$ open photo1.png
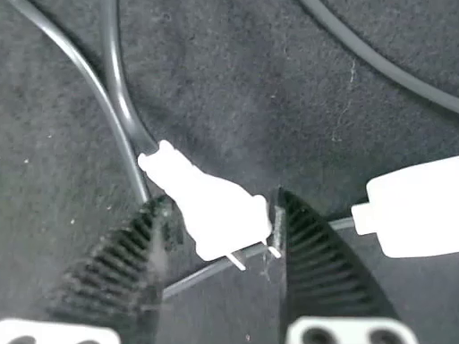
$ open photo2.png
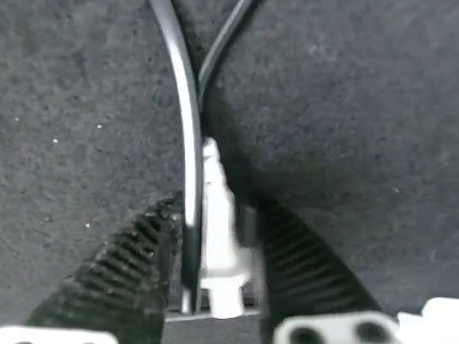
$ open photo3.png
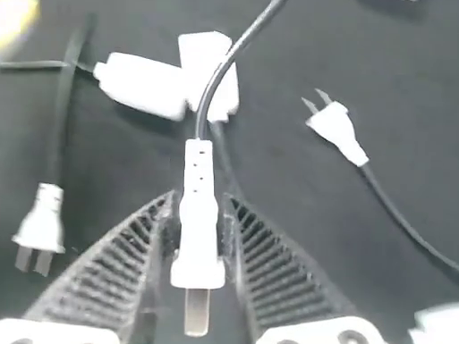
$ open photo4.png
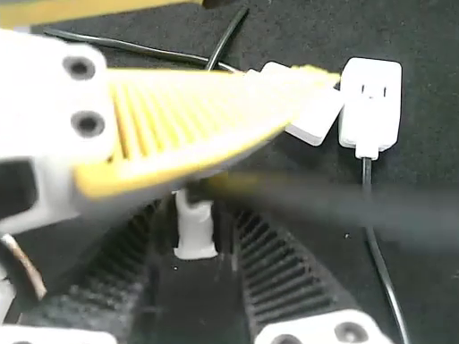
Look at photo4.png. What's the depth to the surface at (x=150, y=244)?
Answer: 105mm.
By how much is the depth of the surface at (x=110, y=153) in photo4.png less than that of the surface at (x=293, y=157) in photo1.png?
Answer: 84mm.
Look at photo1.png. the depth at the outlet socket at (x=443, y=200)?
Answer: 137mm.
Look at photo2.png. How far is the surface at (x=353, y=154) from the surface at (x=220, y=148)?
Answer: 36mm.
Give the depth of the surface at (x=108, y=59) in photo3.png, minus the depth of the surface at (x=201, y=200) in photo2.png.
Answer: 169mm.
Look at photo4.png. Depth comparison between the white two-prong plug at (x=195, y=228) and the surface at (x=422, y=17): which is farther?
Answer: The surface at (x=422, y=17).
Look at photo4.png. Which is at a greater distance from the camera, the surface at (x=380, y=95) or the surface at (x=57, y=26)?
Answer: The surface at (x=57, y=26).
